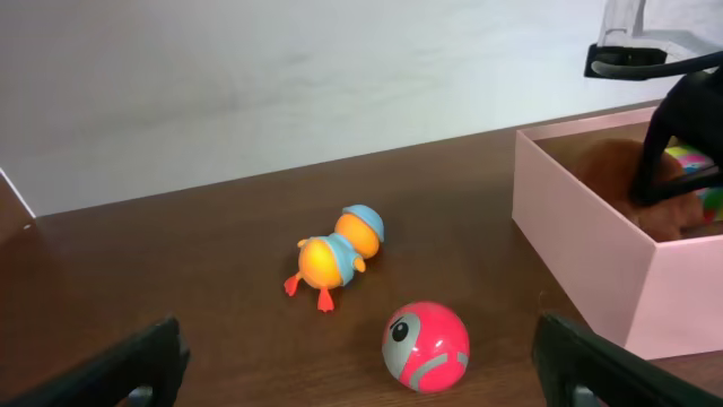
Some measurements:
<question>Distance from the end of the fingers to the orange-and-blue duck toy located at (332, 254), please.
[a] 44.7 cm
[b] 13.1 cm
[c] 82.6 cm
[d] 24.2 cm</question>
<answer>d</answer>
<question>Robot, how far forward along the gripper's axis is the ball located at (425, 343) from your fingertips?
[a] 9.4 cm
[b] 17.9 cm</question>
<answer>a</answer>
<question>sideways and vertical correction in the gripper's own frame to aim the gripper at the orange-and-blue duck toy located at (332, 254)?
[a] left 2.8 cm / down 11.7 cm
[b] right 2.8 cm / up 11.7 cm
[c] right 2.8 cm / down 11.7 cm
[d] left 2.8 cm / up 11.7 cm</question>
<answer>a</answer>
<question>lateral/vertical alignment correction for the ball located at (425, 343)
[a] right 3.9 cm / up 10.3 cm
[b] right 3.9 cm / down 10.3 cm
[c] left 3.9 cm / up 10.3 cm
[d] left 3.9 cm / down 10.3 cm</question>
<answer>b</answer>
